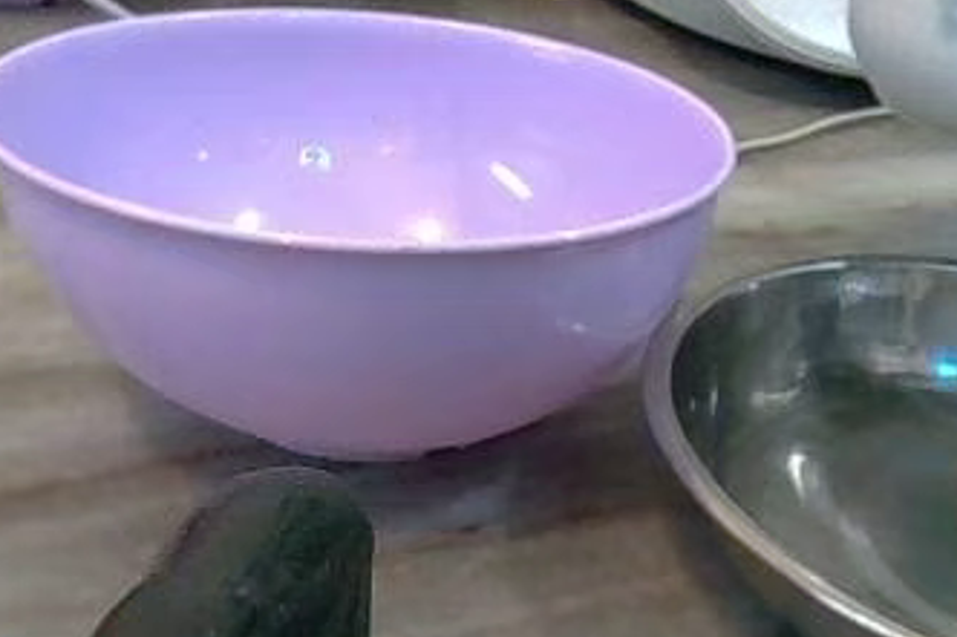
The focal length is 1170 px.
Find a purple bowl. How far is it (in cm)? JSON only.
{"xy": [468, 208], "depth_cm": 27.9}
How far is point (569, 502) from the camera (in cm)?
22.9
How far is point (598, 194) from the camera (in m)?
0.269
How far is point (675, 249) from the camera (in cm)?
20.4
